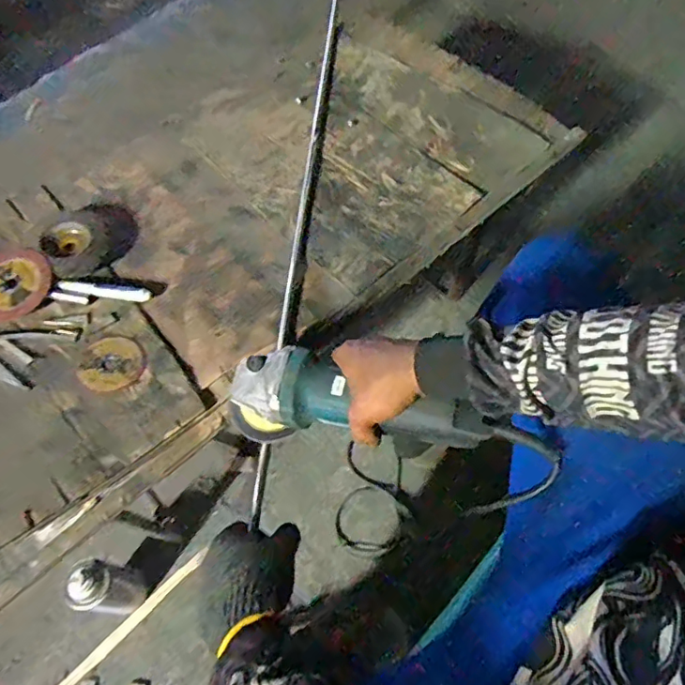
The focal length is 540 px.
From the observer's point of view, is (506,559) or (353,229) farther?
(353,229)

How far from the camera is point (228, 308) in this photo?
654mm

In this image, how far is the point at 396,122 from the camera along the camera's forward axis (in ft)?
2.605

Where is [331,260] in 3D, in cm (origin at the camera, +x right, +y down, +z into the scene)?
(-1.3, -10.2, 67.8)

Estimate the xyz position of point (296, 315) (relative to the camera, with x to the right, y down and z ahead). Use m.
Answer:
(-0.054, -0.032, 0.642)

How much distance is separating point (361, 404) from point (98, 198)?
1.599 ft

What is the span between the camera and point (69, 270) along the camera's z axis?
0.637 m

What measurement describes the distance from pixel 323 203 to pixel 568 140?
0.371 meters

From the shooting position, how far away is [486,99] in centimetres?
82.4

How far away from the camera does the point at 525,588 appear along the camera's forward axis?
0.426 metres

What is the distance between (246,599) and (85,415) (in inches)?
10.38

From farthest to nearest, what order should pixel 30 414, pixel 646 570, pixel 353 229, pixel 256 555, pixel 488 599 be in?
pixel 353 229, pixel 30 414, pixel 256 555, pixel 488 599, pixel 646 570

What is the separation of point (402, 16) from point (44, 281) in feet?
2.289

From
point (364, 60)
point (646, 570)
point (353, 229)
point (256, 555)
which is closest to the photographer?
point (646, 570)

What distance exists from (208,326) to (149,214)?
0.623ft

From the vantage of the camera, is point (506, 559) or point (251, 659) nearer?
point (251, 659)

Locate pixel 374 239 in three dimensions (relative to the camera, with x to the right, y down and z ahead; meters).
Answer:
(0.042, -0.132, 0.700)

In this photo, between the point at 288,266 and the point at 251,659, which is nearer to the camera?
the point at 251,659

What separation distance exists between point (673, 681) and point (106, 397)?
20.94 inches

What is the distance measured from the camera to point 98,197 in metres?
0.717

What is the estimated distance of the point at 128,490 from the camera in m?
0.560

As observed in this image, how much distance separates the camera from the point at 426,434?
479mm

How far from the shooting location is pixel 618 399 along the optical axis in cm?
36.1
